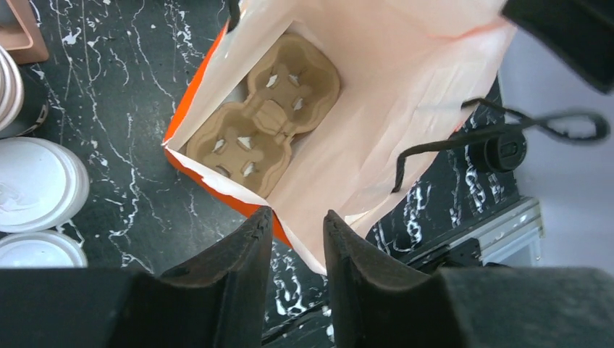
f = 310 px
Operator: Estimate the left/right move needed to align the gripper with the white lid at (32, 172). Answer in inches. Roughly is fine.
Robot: left: 10 inches
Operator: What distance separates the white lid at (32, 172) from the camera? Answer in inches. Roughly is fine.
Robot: 11 inches
